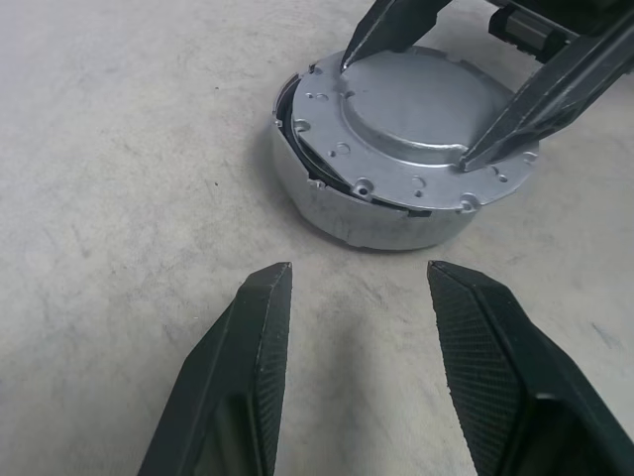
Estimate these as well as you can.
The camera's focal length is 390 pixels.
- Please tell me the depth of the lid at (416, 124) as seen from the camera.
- 4.9 in
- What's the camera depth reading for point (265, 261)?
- 5.0 in
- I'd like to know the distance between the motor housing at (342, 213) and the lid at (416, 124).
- 1.5 in
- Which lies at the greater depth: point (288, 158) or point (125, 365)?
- point (288, 158)
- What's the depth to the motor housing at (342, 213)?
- 4.7 in
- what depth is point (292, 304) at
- 4.6 in
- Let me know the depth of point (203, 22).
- 8.0 in
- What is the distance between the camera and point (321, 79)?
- 5.6 in
